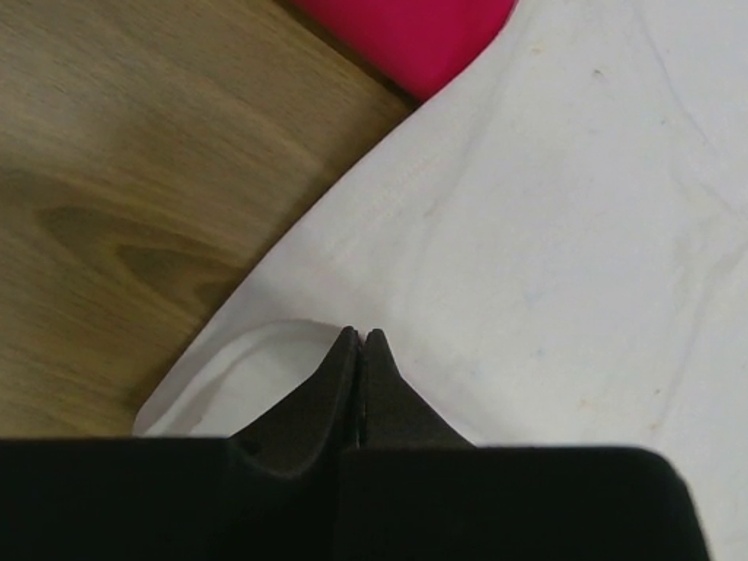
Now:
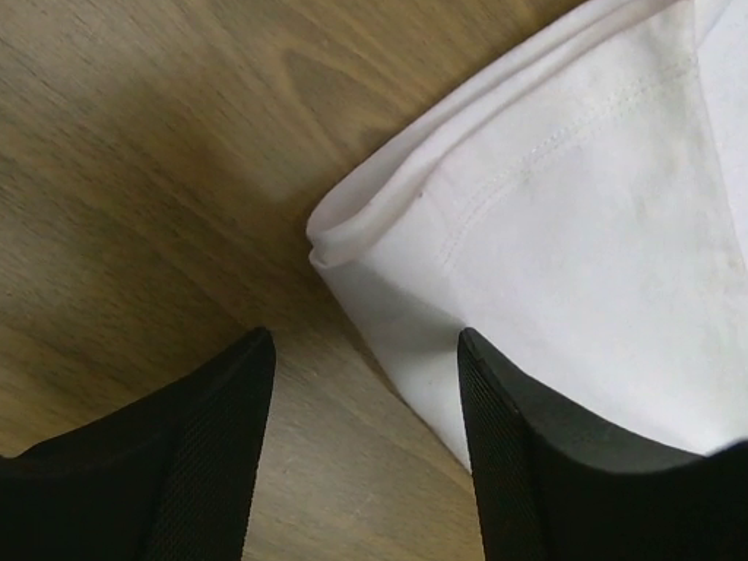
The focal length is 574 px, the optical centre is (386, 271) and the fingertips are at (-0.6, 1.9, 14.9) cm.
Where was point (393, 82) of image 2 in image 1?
[211, 245]
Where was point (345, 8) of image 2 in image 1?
[157, 204]
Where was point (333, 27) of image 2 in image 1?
[151, 219]
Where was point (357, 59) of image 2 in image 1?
[177, 237]
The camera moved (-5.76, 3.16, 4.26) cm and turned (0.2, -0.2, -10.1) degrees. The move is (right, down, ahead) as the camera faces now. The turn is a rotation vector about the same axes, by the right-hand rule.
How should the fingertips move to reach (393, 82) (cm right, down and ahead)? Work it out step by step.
Same point in image 1: (211, 245)
Lens distortion: small
Without the rotation = (211, 245) rotated by (-0.2, 0.2, 10.1) degrees = (220, 217)
Shift in x = 220 - 393 = -173 px
Pixels from centre = 220 - 386 = -166 px
Depth = (focal length * move right - pixels from centre * move ahead) / shift = (574 * (-5.76) - (-166) * 4.26) / (-173) = (-3306.24 - (-707.16)) / (-173) = -2599.08 / (-173) = 15.0 cm
Right of the camera = (x - centre x) * depth / focal length = (393 - 386) * 15.0 / 574 = 0.2 cm
Down from the camera = (y - centre y) * depth / focal length = (82 - 271) * 15.0 / 574 = -4.9 cm
From the fingertips = (right, down, depth) - fingertips = (0.2, -4.9, 15.0) - (-0.6, 1.9, 14.9) = (0.8, -6.8, 0.1) cm
Between the fingers? no
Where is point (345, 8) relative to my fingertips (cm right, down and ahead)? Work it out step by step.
Same point in image 1: (157, 204)
Lens distortion: small
Without the rotation = (157, 204) rotated by (-0.2, 0.2, 10.1) degrees = (175, 167)
Shift in x = 175 - 345 = -170 px
Pixels from centre = 175 - 386 = -211 px
Depth = (focal length * move right - pixels from centre * move ahead) / shift = (574 * (-5.76) - (-211) * 4.26) / (-170) = (-3306.24 - (-898.86)) / (-170) = -2407.38 / (-170) = 14.2 cm
Right of the camera = (x - centre x) * depth / focal length = (345 - 386) * 14.2 / 574 = -1.0 cm
Down from the camera = (y - centre y) * depth / focal length = (8 - 271) * 14.2 / 574 = -6.5 cm
From the fingertips = (right, down, depth) - fingertips = (-1.0, -6.5, 14.2) - (-0.6, 1.9, 14.9) = (-0.4, -8.4, -0.7) cm
Between the fingers? no
